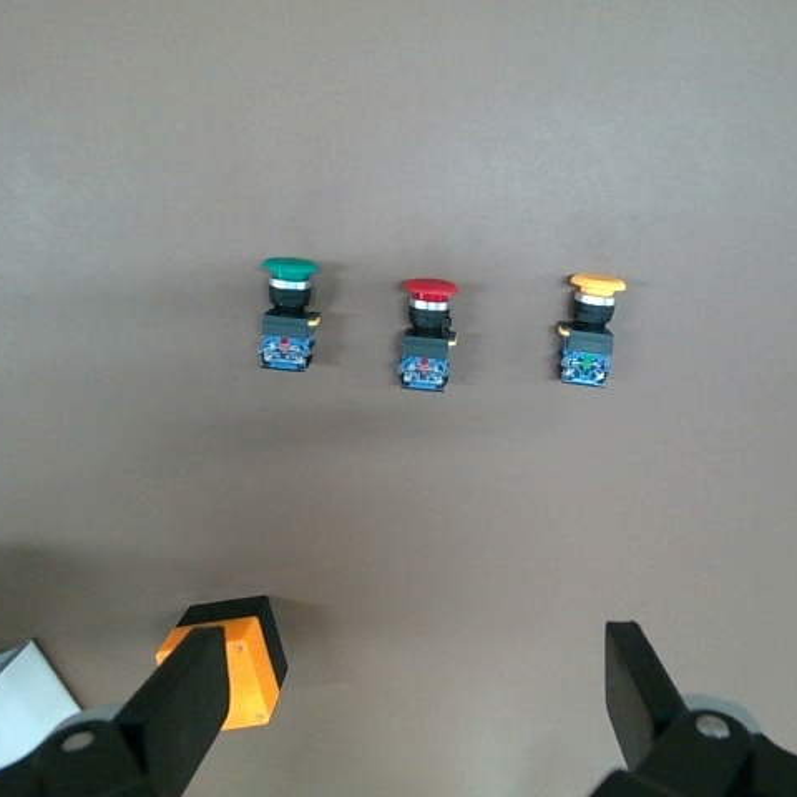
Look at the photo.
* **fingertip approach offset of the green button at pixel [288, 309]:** 308 mm.
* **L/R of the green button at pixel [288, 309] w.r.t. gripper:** Left.
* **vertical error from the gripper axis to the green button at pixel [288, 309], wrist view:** 90 mm up.
